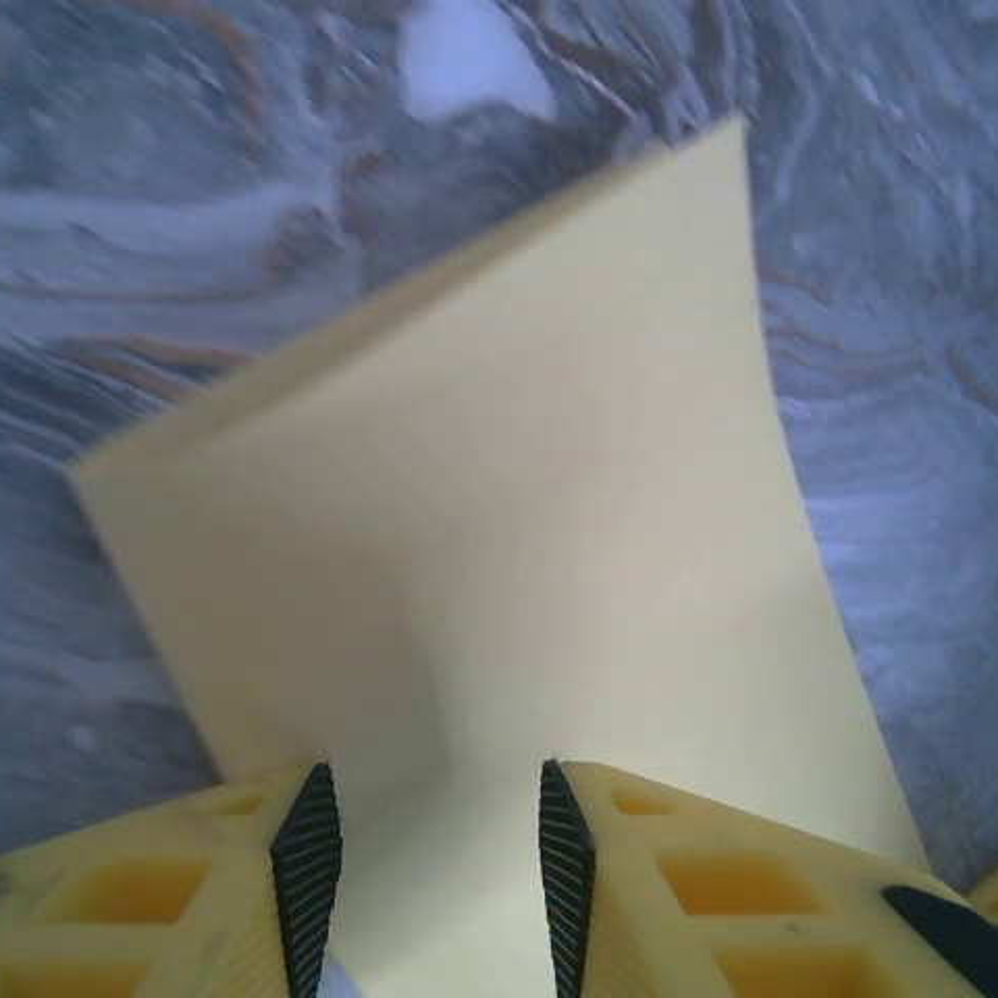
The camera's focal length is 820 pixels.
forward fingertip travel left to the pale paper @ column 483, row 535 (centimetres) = 2.3
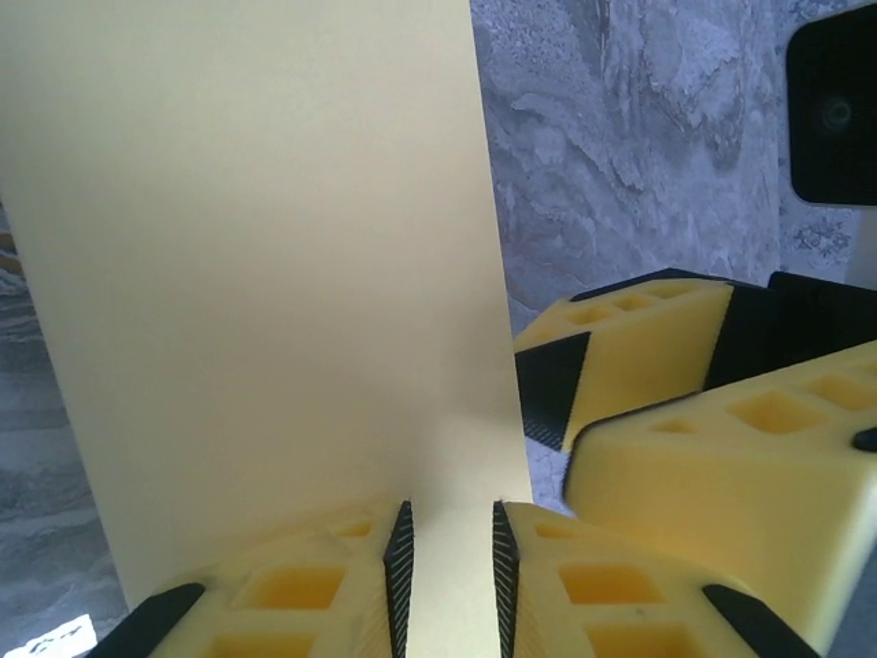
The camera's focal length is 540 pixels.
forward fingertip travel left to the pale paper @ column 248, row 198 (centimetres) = 1.4
